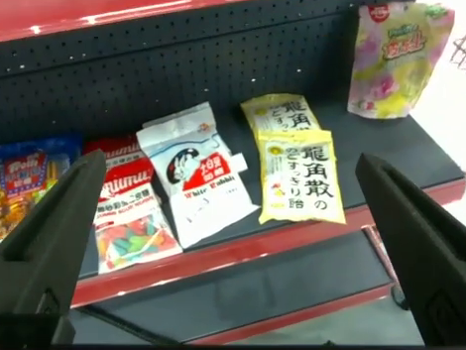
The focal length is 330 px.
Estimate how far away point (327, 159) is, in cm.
56.7
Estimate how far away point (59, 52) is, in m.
0.51
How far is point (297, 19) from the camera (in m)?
0.57
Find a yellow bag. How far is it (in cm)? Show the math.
Pixel: (298, 161)
Endpoints: (261, 177), (337, 176)
Size in pixels = √((337 − 261)² + (177 − 176)²) = 76 px
True size ≈ 12.5 cm
Distance from the camera = focal length × true size / size in pixels = 330 × 12.5 / 76 = 54.3 cm
